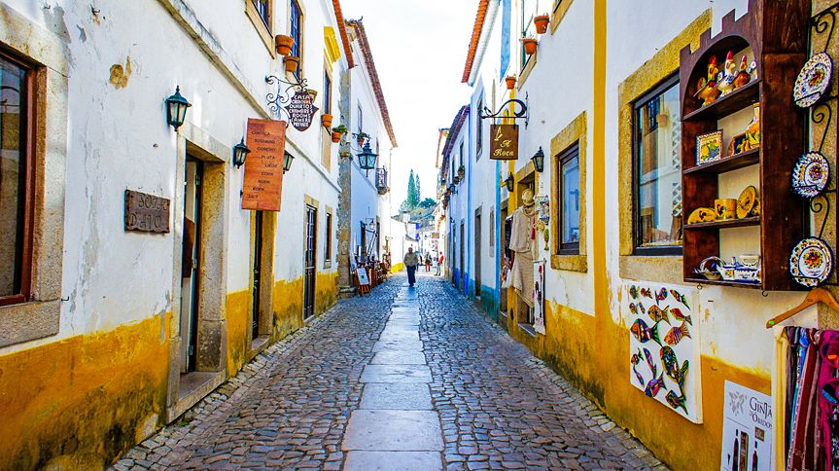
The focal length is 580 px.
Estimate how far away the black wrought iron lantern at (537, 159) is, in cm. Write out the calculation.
Opposite edges: (539, 146), (537, 172)
Physical span ≈ 34.8 cm
Apparent span = √((539 - 537)² + (172 - 146)²) = 26 px
Depth = focal length × physical span / apparent span = 580 × 34.8 / 26 = 776.3 cm
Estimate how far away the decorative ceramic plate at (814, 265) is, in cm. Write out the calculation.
Opposite edges: (811, 237), (811, 288)
Physical span ≈ 22.1 cm
Apparent span = 288 - 237 = 51 px
Depth = focal length × physical span / apparent span = 580 × 22.1 / 51 = 251.3 cm
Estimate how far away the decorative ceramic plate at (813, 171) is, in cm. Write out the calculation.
Opposite edges: (810, 150), (810, 198)
Physical span ≈ 20.9 cm
Apparent span = 198 - 150 = 48 px
Depth = focal length × physical span / apparent span = 580 × 20.9 / 48 = 252.5 cm
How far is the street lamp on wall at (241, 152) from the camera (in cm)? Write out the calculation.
Opposite edges: (244, 141), (233, 164)
Physical span ≈ 29.7 cm
Apparent span = √((244 - 233)² + (164 - 141)²) = 25 px
Depth = focal length × physical span / apparent span = 580 × 29.7 / 25 = 689.0 cm
